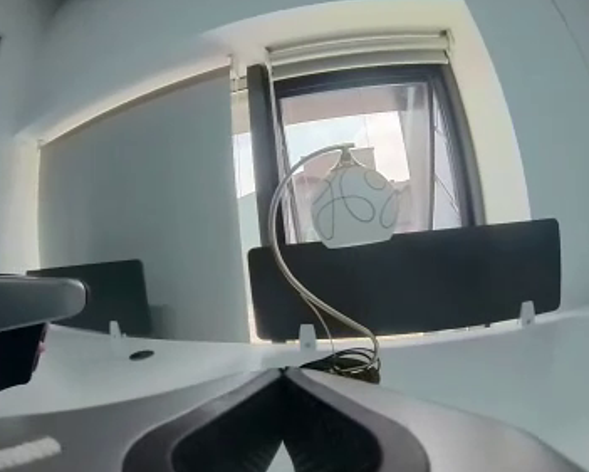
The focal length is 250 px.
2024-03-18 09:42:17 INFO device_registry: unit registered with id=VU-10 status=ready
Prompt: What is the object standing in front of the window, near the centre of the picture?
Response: It is a lamp with a curved stem and a rounded white shade.

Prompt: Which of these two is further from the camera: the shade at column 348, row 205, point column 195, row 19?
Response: Point column 195, row 19

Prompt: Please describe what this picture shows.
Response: The picture shows a white desk with dark divider panels and a curved lamp in front of a window, with parts of a gripper visible in the foreground.

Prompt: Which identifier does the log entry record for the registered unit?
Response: The recorded identifier is VU-10.

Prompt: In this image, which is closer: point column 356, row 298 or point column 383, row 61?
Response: Point column 356, row 298

